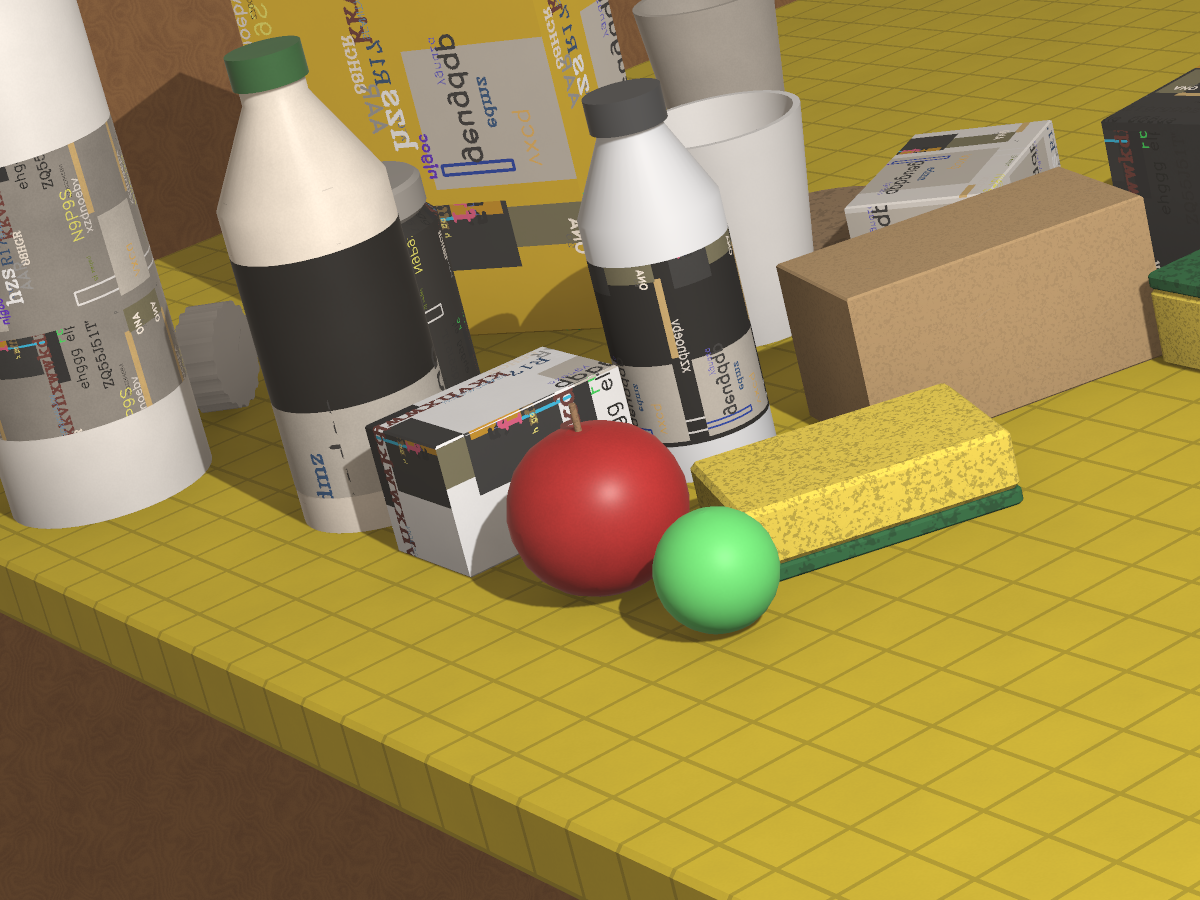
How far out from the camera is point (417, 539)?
4.001 feet

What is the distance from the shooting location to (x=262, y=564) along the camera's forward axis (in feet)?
4.13

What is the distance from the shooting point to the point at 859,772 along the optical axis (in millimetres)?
977

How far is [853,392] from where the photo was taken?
121.3cm

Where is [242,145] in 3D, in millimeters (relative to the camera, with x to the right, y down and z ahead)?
(-135, -115, 1234)

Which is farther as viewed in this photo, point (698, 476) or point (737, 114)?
point (737, 114)

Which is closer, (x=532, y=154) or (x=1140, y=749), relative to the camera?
(x=1140, y=749)

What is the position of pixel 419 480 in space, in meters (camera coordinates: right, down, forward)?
(-0.066, 0.011, 1.198)

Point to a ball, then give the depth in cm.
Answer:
(716, 570), 107.0 cm

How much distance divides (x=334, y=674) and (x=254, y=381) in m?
0.34

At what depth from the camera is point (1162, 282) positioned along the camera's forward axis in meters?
1.21

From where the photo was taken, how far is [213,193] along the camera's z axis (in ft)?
5.84

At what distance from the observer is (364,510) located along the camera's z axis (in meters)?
1.26

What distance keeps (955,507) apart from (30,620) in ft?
1.35

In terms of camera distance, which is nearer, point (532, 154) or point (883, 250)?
point (883, 250)

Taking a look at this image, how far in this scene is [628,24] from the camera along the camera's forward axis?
191.4 cm

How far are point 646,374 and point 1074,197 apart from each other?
17.7 centimetres

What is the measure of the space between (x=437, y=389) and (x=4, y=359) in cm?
18.9
